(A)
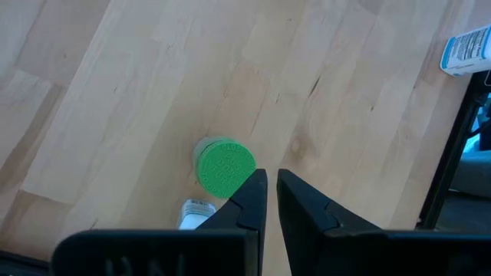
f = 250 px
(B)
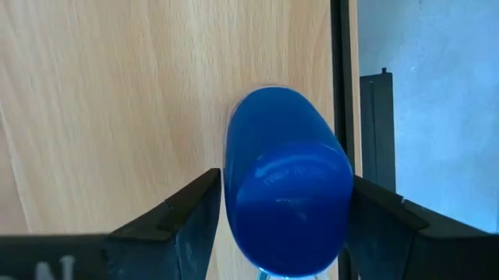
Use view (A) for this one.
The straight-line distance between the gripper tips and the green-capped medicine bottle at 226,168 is 8.3 cm.
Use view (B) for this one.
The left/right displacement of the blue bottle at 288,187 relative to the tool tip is 0.2 cm to the right.
